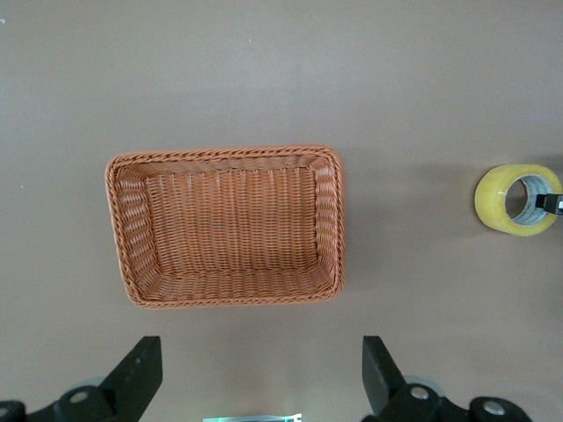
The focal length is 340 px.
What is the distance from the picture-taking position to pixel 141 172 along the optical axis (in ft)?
1.718

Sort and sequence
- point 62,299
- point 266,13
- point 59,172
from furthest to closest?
1. point 62,299
2. point 59,172
3. point 266,13

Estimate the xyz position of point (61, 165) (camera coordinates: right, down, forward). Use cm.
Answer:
(-35.8, -7.9, 54.3)

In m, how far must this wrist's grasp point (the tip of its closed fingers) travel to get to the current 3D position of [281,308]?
0.452

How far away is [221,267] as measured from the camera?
0.582m

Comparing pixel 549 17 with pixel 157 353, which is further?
pixel 549 17

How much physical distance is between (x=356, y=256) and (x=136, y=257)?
360 mm

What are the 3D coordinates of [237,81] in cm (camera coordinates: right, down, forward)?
(-7.2, -20.3, 51.6)

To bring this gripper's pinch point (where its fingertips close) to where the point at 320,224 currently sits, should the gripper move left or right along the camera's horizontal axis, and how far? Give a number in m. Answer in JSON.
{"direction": "right", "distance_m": 0.069}

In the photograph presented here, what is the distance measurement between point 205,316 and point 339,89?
0.444 meters

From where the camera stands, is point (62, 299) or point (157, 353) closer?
point (157, 353)

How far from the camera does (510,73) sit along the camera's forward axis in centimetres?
51.8

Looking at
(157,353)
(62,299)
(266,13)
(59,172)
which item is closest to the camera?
(157,353)

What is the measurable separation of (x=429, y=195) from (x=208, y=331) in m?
0.451

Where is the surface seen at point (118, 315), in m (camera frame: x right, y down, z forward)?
(-0.296, 0.179, 0.604)

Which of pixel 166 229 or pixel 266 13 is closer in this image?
pixel 266 13

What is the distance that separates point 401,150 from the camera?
54.3 centimetres

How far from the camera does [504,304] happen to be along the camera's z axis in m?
0.608

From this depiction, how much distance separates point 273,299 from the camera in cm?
53.2

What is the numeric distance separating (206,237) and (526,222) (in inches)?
20.41

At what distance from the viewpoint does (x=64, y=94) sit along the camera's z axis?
51.8 centimetres

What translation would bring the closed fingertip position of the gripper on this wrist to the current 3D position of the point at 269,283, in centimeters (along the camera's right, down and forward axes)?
(-1.3, 5.0, 39.2)

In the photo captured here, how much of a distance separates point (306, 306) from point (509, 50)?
0.517 m

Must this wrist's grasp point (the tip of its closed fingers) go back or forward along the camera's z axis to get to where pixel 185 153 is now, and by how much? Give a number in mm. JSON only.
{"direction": "forward", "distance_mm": 319}

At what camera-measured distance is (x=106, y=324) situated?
1.997ft

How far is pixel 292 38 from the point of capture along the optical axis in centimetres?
50.3

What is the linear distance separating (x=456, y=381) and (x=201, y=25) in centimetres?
76.1
